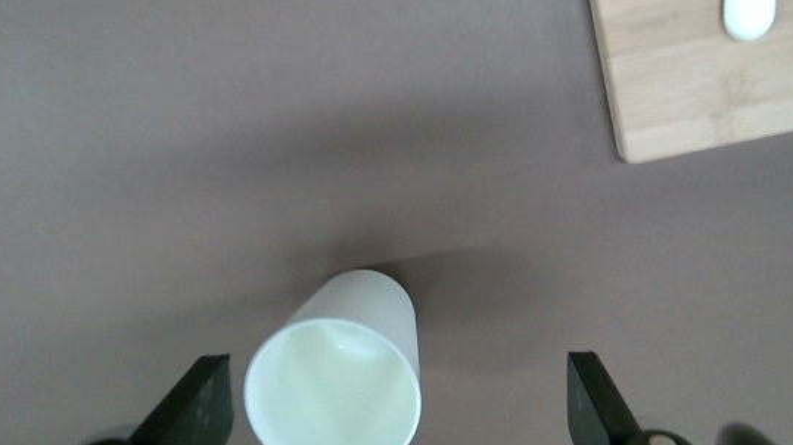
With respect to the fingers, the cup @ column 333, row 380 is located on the left.
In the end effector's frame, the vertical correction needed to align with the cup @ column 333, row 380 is 7.3 centimeters down.
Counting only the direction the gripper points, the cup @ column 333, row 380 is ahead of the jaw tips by 12.5 centimeters.
